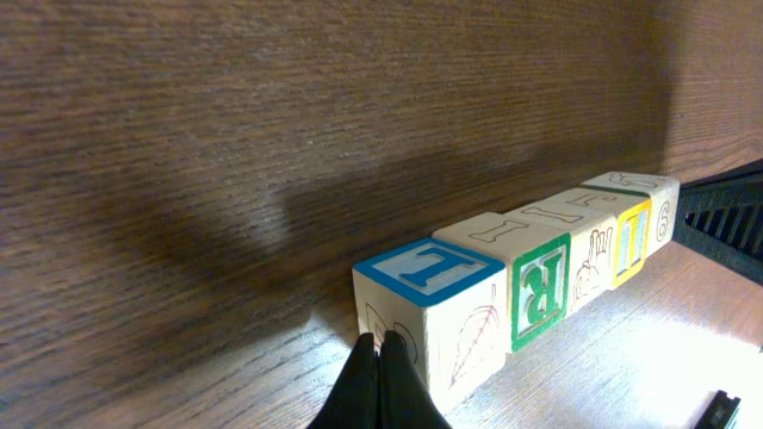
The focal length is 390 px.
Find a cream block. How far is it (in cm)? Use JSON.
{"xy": [430, 286], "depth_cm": 9.2}
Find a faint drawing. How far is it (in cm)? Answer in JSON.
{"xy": [481, 329], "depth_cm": 9.6}
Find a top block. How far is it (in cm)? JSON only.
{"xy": [656, 186], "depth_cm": 15.8}
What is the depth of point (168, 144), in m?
0.076
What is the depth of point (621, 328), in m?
0.241
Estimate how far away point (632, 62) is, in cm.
18.3
